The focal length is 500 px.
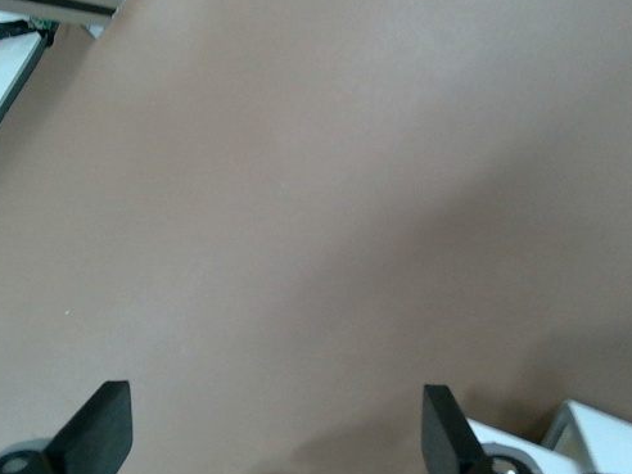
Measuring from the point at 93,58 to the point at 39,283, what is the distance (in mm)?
279

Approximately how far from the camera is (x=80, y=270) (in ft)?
1.881

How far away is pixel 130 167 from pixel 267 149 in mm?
155

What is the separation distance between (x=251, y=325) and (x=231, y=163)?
0.174 m

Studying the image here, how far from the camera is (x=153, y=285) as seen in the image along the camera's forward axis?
21.77 inches

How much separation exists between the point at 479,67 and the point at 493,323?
0.231 meters

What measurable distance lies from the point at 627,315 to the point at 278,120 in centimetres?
35.6

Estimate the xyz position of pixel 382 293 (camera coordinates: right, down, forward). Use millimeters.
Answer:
(64, 55, 486)

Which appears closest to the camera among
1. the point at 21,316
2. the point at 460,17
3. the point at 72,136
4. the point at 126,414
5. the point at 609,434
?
the point at 126,414

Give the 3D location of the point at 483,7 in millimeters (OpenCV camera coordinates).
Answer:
(135, -185, 391)

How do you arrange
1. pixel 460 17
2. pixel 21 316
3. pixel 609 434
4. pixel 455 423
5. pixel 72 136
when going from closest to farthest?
pixel 455 423, pixel 460 17, pixel 609 434, pixel 72 136, pixel 21 316

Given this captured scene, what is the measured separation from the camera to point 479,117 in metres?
0.416

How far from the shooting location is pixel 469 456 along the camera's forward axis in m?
0.116

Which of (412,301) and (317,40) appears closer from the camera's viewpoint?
(317,40)

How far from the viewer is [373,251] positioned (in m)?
0.476

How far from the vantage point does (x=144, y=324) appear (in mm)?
572

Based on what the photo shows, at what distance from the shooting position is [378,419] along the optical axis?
529 millimetres

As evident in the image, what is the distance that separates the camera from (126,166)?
0.518m

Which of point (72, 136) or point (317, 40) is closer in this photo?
point (317, 40)

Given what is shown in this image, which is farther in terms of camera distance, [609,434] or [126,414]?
[609,434]

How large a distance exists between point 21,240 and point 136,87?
0.811 feet

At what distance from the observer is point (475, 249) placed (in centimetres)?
45.1

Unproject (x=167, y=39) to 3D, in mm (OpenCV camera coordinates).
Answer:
(-142, -189, 465)
